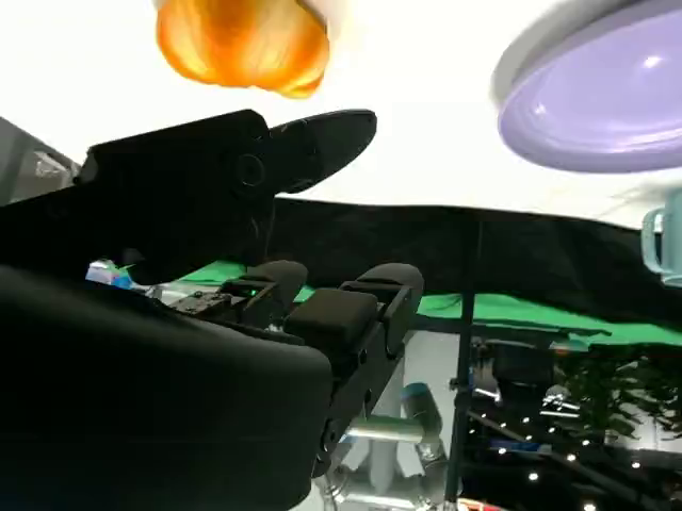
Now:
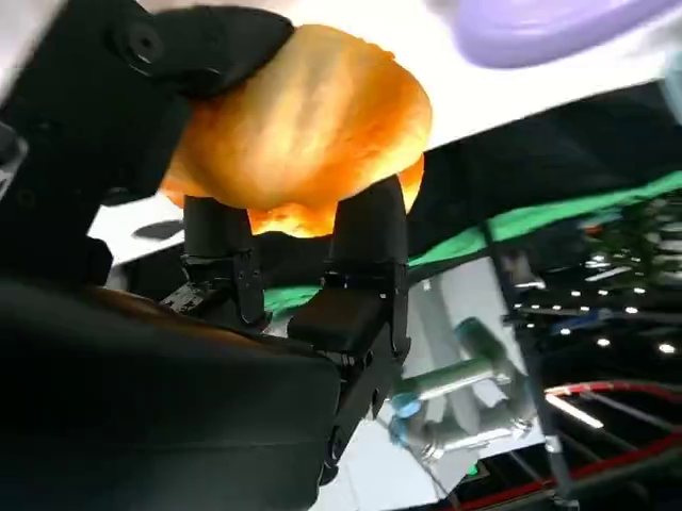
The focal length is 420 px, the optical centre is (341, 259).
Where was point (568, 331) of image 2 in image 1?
[504, 451]
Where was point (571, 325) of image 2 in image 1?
[510, 447]
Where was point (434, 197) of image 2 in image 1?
[433, 255]
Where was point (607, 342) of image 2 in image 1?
[536, 477]
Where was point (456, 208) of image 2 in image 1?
[451, 272]
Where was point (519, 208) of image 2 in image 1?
[504, 294]
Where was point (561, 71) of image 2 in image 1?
[569, 186]
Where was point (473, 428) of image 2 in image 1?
[382, 489]
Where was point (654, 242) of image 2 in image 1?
[616, 399]
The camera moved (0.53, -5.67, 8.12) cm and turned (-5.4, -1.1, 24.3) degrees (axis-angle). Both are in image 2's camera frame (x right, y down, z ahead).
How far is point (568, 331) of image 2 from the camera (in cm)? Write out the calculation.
Same point in image 1: (504, 451)
Lens distortion: small
With the camera's turn undone = (504, 451) rotated by (5.4, 1.1, -24.3) degrees = (564, 325)
Parallax in y = 325 − 331 = -6 px, too small to triangulate
Depth ≈ 505.7 cm
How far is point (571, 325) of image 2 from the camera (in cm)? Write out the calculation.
Same point in image 1: (510, 447)
Lens distortion: small
With the camera's turn undone = (510, 447) rotated by (5.4, 1.1, -24.3) degrees = (568, 319)
Parallax in y = 319 − 325 = -6 px, too small to triangulate
Depth ≈ 503.3 cm
